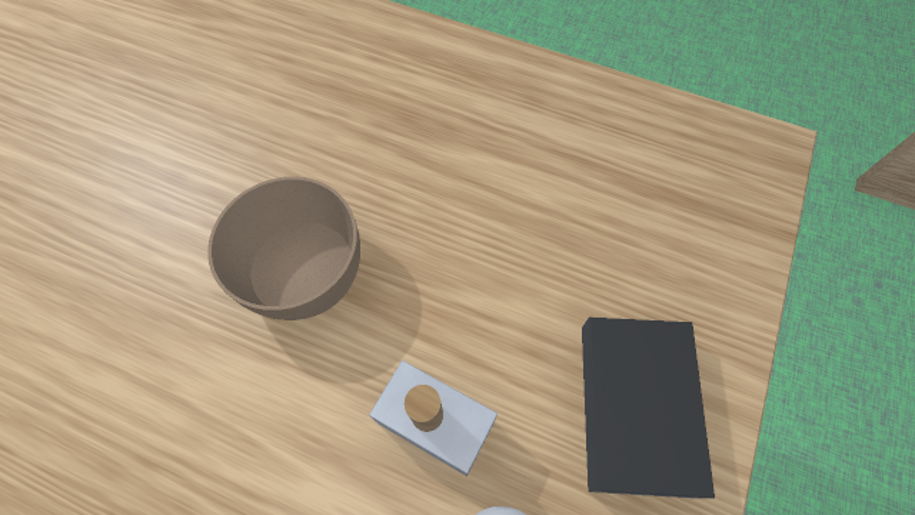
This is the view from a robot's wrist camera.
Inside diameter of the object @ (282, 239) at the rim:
9.8cm
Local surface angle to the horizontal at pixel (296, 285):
0 degrees
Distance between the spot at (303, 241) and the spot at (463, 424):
19.6cm
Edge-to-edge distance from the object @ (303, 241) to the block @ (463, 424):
6.7cm
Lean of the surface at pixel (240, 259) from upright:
18 degrees
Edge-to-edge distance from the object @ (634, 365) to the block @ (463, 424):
6.3cm
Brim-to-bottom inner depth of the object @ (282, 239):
4.9cm
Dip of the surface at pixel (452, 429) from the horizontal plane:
0 degrees
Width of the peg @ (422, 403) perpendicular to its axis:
2.0cm
